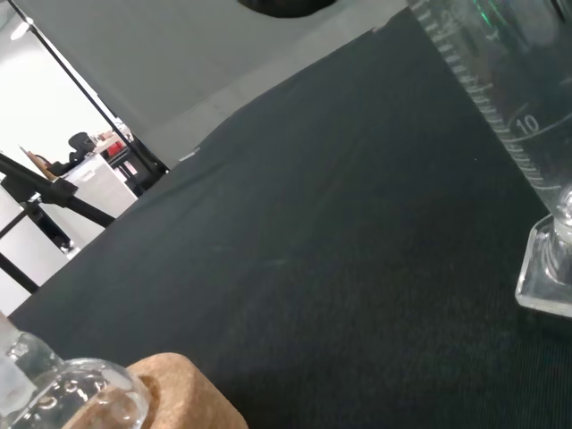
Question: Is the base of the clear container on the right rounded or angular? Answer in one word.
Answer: Angular

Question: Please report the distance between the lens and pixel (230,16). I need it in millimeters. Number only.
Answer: 1650

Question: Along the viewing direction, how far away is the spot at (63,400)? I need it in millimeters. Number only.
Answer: 154

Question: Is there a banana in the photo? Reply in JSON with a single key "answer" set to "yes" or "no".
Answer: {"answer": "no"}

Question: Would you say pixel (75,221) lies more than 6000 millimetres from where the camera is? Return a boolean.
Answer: False

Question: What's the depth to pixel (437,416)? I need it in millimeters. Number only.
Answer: 139

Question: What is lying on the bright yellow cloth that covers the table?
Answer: The cloth on the table isn't yellow; it is a dark, nearly black colour.

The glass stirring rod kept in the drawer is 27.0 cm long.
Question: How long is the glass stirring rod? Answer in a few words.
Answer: 27.0 cm

